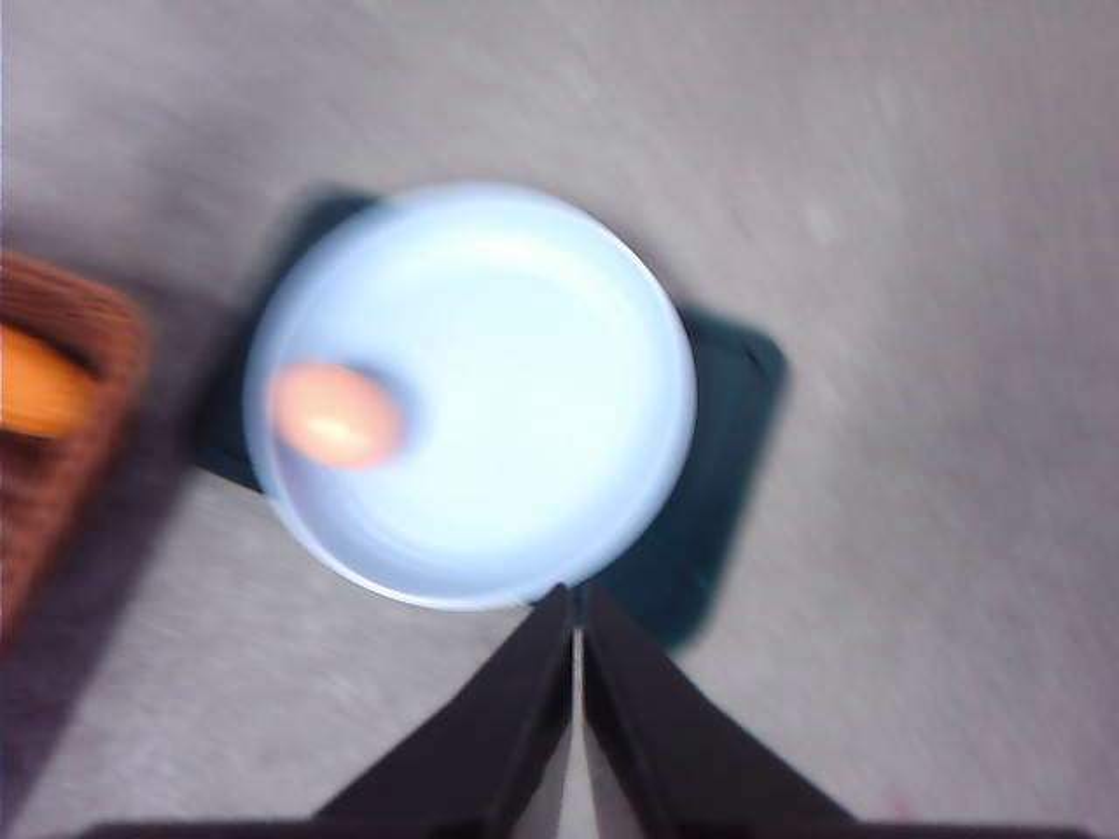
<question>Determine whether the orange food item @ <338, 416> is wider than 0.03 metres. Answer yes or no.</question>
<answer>yes</answer>
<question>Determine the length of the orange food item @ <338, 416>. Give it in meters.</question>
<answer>approx. 0.06 metres</answer>
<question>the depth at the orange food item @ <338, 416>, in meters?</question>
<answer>approx. 0.34 metres</answer>
